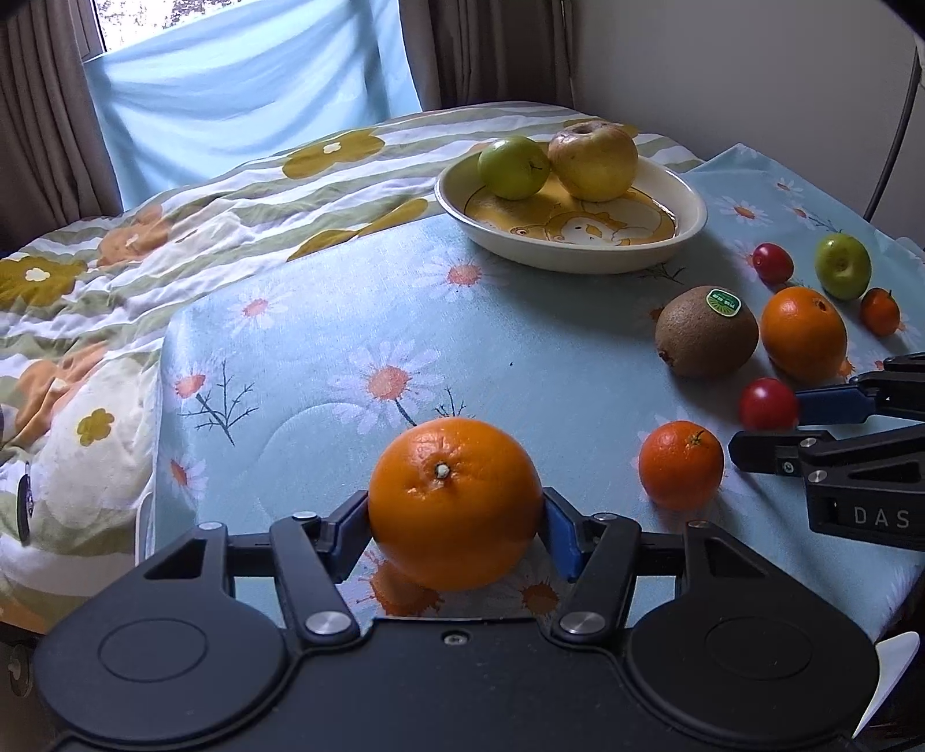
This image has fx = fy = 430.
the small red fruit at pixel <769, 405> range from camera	16.1 centimetres
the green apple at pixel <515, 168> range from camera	28.8 centimetres
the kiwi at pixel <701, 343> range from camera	18.3 centimetres
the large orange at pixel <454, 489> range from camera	12.3 centimetres
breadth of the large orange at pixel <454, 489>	5.5 centimetres
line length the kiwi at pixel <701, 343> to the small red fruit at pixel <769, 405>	4.5 centimetres
